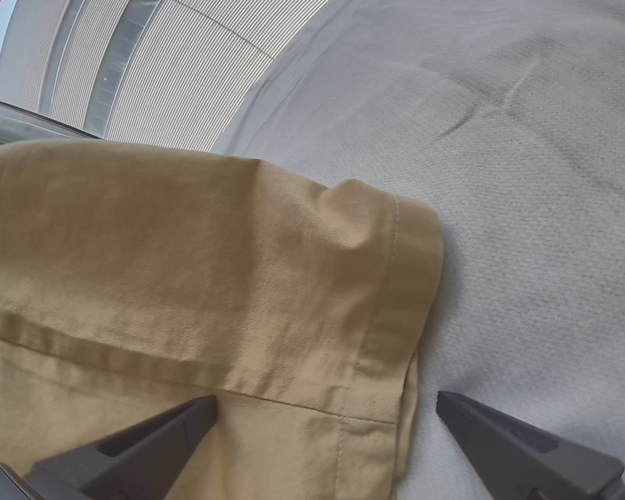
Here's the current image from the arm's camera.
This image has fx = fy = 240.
Give me the range from the camera to point x=381, y=219. Answer in cm. A rough figure will do.
Answer: roughly 8cm
Can you see whether point x=412, y=226 or point x=310, y=151 is farther from the camera?
Answer: point x=310, y=151
How far is point x=498, y=340 to point x=381, y=219? Answer in cm. A rough figure will do.
Answer: roughly 6cm
Estimate the camera's range to point x=374, y=246. Answer in cm. A rough figure will do.
Answer: roughly 8cm
What distance is there between point x=529, y=296 and point x=484, y=235? Answer in cm. A rough figure will do.
Answer: roughly 3cm
Please tell me the depth of point x=498, y=340 as seen from the camera. Answer in cm. A rough figure will do.
Answer: roughly 6cm
Estimate the distance between the camera and point x=529, y=296. Answer in cm. A rough figure will do.
Answer: roughly 6cm
